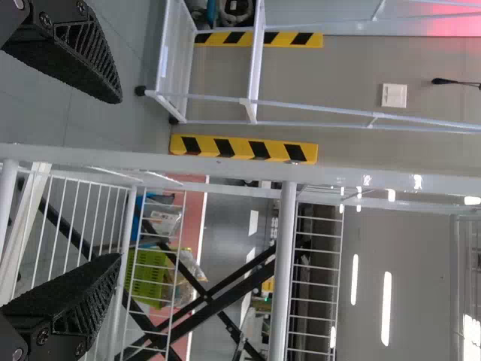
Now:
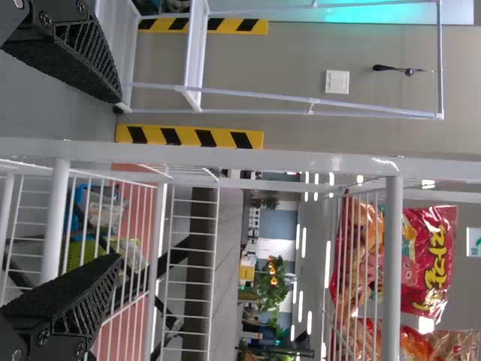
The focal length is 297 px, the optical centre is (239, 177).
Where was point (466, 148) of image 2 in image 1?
out of view
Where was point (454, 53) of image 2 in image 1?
out of view
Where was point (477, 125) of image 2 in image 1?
out of view
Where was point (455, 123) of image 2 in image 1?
out of view
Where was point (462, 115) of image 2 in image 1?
out of view
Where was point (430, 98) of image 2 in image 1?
out of view
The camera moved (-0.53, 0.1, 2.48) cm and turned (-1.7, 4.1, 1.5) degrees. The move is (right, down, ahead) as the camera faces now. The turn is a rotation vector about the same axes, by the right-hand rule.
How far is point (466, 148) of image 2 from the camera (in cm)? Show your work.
In image 1: out of view, so can't triangulate
Depth ≈ 141.4 cm
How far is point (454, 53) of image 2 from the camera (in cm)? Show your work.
In image 1: out of view, so can't triangulate
Depth ≈ 146.1 cm
